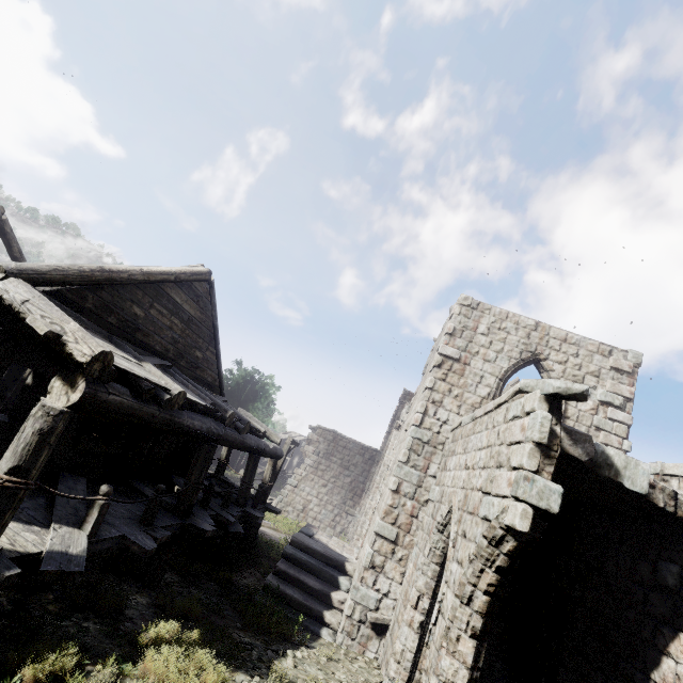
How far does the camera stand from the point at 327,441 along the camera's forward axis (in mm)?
24703

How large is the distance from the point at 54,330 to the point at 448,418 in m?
9.83

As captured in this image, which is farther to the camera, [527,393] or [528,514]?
[527,393]

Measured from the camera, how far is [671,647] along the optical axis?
5195 millimetres

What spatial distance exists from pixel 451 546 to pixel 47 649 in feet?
19.8

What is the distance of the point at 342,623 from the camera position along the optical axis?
904cm

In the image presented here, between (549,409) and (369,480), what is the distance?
62.4 feet

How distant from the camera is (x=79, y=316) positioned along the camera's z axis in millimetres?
6836

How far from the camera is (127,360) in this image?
670cm

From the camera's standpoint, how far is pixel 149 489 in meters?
8.84

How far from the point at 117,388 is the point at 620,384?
13.5 meters

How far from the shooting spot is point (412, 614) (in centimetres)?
736

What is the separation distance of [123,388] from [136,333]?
11.3 ft

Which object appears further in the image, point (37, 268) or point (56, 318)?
point (37, 268)

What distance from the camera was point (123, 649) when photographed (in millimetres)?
4707

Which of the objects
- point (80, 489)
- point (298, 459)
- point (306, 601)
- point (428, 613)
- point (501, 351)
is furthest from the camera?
point (298, 459)

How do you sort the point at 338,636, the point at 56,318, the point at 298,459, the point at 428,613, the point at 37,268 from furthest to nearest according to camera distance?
1. the point at 298,459
2. the point at 338,636
3. the point at 428,613
4. the point at 37,268
5. the point at 56,318

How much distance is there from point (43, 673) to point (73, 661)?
34cm

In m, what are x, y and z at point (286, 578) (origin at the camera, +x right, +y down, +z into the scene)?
(-1.65, 7.15, 10.28)

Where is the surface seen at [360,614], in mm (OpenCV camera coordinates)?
(493, 7205, 9023)

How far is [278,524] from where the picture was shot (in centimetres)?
1922

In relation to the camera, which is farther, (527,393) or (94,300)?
(94,300)

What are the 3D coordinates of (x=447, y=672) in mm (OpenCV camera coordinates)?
(1477, 4609, 4750)
